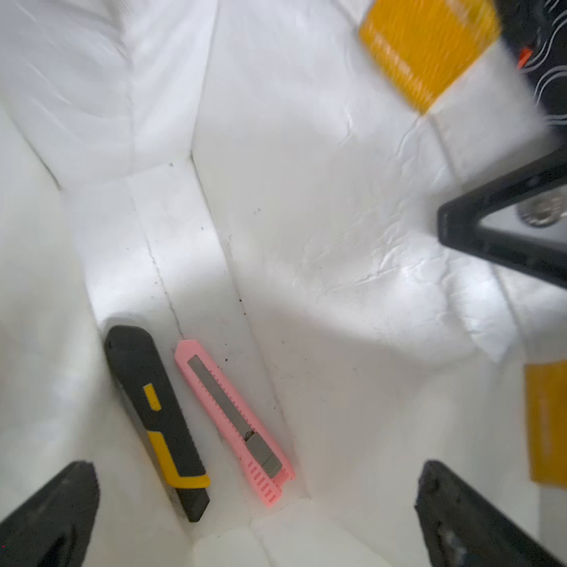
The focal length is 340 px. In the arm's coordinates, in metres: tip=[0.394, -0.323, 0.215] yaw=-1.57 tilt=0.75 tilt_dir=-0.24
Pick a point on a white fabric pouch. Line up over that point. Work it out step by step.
White fabric pouch: at (305, 158)
Where the gripper would land: (206, 420)
Gap right in the picture ~ 0.039 m
Gap up in the picture ~ 0.141 m
Picture right, in the arm's axes = (cos(yaw), sin(yaw)) = (cos(-1.57), sin(-1.57)) = (0.001, -1.000)
Picture up, in the arm's axes = (-sin(yaw), cos(yaw)) = (1.000, 0.001)
Move = gap right * picture right + gap up * picture up = 0.039 * (0.001, -1.000) + 0.141 * (1.000, 0.001) = (0.141, -0.039) m
Target = tip + move = (0.394, -0.323) + (0.141, -0.039) = (0.535, -0.362) m
Length of the move = sqrt(0.141**2 + (-0.039)**2) = 0.146 m
Already lined up (within 0.02 m)? 0.146 >= 0.02, so no
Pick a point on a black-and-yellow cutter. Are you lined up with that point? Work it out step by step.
Black-and-yellow cutter: at (157, 413)
Where the gripper would land: (206, 420)
Gap right in the picture ~ -0.038 m
Gap up in the picture ~ 0.006 m
Picture right, in the arm's axes = (cos(yaw), sin(yaw)) = (cos(-1.57), sin(-1.57)) = (0.001, -1.000)
Picture up, in the arm's axes = (-sin(yaw), cos(yaw)) = (1.000, 0.001)
Move = gap right * picture right + gap up * picture up = -0.038 * (0.001, -1.000) + 0.006 * (1.000, 0.001) = (0.006, 0.038) m
Target = tip + move = (0.394, -0.323) + (0.006, 0.038) = (0.400, -0.285) m
Length of the move = sqrt(0.006**2 + 0.038**2) = 0.038 m
Lined up (within 0.02 m)? 0.038 >= 0.02, so no
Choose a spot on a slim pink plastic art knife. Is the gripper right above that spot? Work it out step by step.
Slim pink plastic art knife: at (234, 423)
Where the gripper would land: (206, 420)
Gap right in the picture ~ 0.023 m
Gap up in the picture ~ -0.003 m
Picture right, in the arm's axes = (cos(yaw), sin(yaw)) = (cos(-1.57), sin(-1.57)) = (0.001, -1.000)
Picture up, in the arm's axes = (-sin(yaw), cos(yaw)) = (1.000, 0.001)
Move = gap right * picture right + gap up * picture up = 0.023 * (0.001, -1.000) + (-0.003) * (1.000, 0.001) = (-0.003, -0.023) m
Target = tip + move = (0.394, -0.323) + (-0.003, -0.023) = (0.391, -0.346) m
Length of the move = sqrt((-0.003)**2 + (-0.023)**2) = 0.023 m
Lined up (within 0.02 m)? 0.023 >= 0.02, so no
